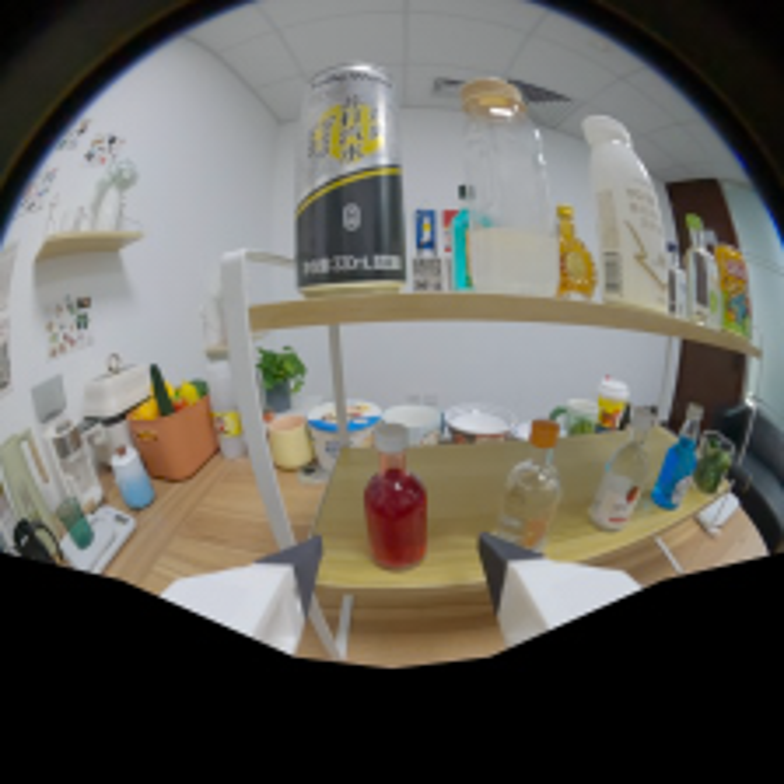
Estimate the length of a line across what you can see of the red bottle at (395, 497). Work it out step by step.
Physical size ≈ 3.4 cm
Edges: (365, 497), (425, 497)
Apparent size = 425 - 365 = 60 px
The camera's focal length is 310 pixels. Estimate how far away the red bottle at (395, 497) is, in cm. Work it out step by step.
Depth = focal length * physical size / apparent size = 310 * 3.4 / 60 = 17.6 cm
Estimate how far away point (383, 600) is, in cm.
30.2
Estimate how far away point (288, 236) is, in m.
1.732
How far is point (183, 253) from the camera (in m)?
0.913
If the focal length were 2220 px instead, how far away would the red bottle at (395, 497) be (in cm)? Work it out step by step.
Depth = focal length * physical size / apparent size = 2220 * 3.4 / 60 = 125.8 cm
